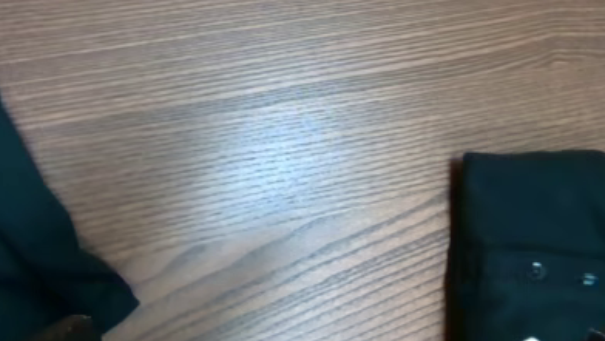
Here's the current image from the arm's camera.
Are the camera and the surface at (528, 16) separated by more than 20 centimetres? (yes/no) yes
